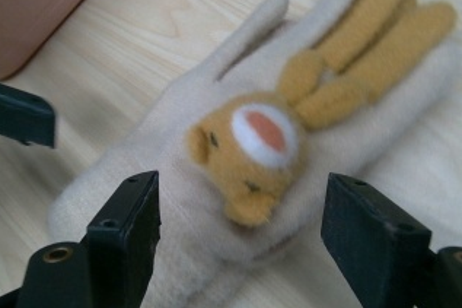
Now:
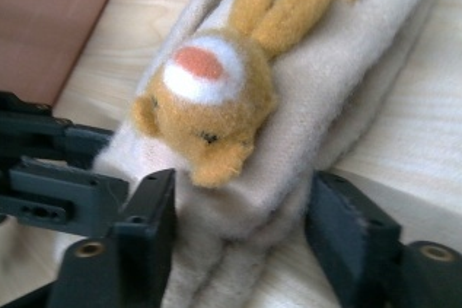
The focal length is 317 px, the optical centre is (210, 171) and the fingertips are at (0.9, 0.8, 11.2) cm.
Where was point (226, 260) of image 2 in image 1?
[217, 273]
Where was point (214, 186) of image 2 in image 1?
[245, 225]
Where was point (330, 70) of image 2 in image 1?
[343, 157]
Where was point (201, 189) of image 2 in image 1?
[230, 221]
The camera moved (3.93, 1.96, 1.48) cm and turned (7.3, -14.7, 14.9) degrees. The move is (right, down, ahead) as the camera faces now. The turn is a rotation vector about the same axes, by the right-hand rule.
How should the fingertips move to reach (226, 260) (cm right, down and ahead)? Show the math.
In image 1: (217, 273)
Lens distortion: small
Without the rotation = (217, 273) rotated by (-7.3, 14.7, -14.9) degrees = (338, 309)
Parallax in x = 338 - 226 = 112 px
Pixels from centre = 338 - 210 = 128 px
Depth = (focal length * move right - pixels from centre * move ahead) / parallax = (317 * 3.93 - 128 * 1.48) / 112 = (1245.81 - 189.44) / 112 = 1056.37 / 112 = 9.4 cm
Right of the camera = (x - centre x) * depth / focal length = (226 - 210) * 9.4 / 317 = 0.5 cm
Down from the camera = (y - centre y) * depth / focal length = (260 - 171) * 9.4 / 317 = 2.6 cm
Offset = (right, down, depth) - fingertips = (0.5, 2.6, 9.4) - (0.9, 0.8, 11.2) = (-0.4, 1.8, -1.8) cm
Is that point where the fingertips would close? maybe
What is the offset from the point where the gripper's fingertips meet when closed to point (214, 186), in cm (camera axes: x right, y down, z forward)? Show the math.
In image 1: (245, 225)
Lens distortion: small
Without the rotation = (245, 225) rotated by (-7.3, 14.7, -14.9) degrees = (353, 250)
Parallax in x = 353 - 214 = 139 px
Pixels from centre = 353 - 210 = 143 px
Depth = (focal length * move right - pixels from centre * move ahead) / parallax = (317 * 3.93 - 143 * 1.48) / 139 = (1245.81 - 211.64) / 139 = 1034.17 / 139 = 7.4 cm
Right of the camera = (x - centre x) * depth / focal length = (214 - 210) * 7.4 / 317 = 0.1 cm
Down from the camera = (y - centre y) * depth / focal length = (186 - 171) * 7.4 / 317 = 0.4 cm
Offset = (right, down, depth) - fingertips = (0.1, 0.4, 7.4) - (0.9, 0.8, 11.2) = (-0.8, -0.4, -3.8) cm
Is that point where the fingertips would close? maybe
